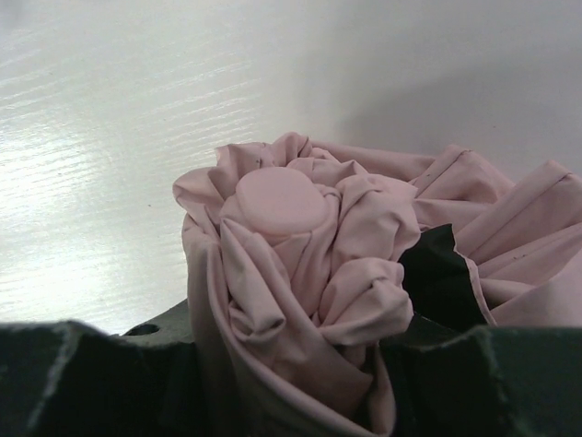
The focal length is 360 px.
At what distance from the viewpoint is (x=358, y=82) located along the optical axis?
119 millimetres

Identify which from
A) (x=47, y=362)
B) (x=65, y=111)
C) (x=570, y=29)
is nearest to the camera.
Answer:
(x=47, y=362)

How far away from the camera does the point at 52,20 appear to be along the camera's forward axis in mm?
126

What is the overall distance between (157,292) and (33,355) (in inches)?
5.32

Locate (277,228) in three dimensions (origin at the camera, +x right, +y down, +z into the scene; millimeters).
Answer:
(-3, 2, 77)

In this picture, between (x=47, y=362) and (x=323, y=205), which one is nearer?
(x=47, y=362)

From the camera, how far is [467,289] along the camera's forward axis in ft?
0.309

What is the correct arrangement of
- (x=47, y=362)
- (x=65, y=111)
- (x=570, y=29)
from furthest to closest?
(x=65, y=111)
(x=570, y=29)
(x=47, y=362)

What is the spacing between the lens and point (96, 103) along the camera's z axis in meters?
0.135

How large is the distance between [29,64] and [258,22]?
0.289 feet

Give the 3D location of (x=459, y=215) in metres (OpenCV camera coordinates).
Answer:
(0.053, -0.001, 0.113)

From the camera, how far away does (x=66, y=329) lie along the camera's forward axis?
36mm

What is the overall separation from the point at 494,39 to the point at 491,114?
0.074 ft

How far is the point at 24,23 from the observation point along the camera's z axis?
0.128 m

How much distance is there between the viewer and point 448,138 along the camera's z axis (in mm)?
121

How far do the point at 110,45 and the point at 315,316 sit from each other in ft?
0.387

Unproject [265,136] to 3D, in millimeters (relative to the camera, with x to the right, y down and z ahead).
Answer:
(-9, -29, 130)

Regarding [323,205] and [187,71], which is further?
[187,71]

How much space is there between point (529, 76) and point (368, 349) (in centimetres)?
10.0

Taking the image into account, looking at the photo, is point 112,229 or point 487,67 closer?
point 487,67

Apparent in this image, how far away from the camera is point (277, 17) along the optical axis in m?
0.115

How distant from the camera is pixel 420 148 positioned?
0.124 m

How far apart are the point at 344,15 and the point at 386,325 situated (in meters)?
0.095
